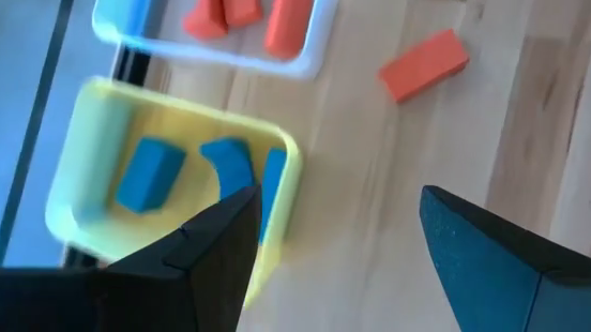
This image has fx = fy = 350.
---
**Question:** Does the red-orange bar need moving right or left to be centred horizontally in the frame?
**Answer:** left

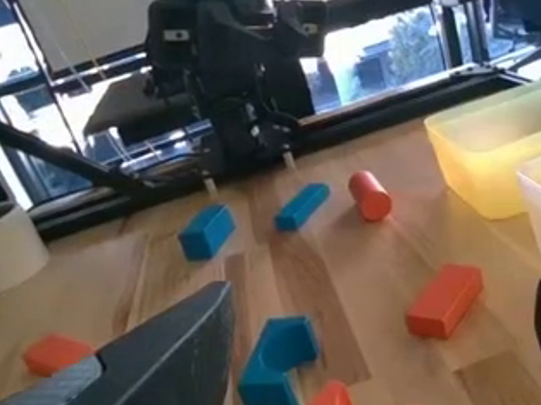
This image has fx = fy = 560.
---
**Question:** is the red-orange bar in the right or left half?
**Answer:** right

